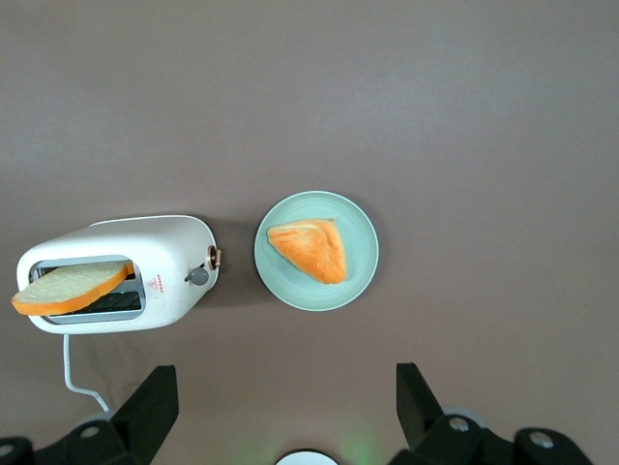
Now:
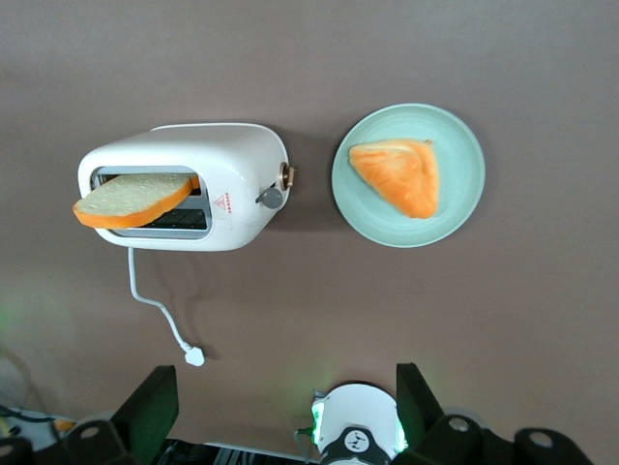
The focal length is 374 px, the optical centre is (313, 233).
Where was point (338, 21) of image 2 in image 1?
[249, 132]
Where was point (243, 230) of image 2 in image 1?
[174, 306]
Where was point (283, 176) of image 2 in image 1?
[211, 258]
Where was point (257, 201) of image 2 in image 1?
[186, 280]
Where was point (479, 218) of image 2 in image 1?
[382, 279]
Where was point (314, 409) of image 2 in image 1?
out of view
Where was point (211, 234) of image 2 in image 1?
[145, 313]
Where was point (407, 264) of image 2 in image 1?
[329, 326]
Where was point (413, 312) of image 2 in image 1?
[341, 370]
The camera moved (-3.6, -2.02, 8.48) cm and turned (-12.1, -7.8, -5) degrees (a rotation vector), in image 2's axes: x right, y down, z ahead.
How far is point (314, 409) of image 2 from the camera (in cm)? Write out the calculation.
Same point in image 1: out of view, so can't triangulate
Estimated depth ~ 71.5 cm
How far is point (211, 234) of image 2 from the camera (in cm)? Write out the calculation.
Same point in image 1: (145, 313)
Lens distortion: small
With the camera's turn undone = (145, 313) rotated by (12.1, 7.8, 5) degrees = (203, 219)
Parallax in y = 219 - 234 = -15 px
Pixels from centre = 219 - 233 = -14 px
Depth = (focal length * move down - pixels from centre * move ahead) / parallax = (374 * (-2.02) - (-14) * 8.48) / (-15) = (-755.48 - (-118.72)) / (-15) = -636.76 / (-15) = 42.5 cm
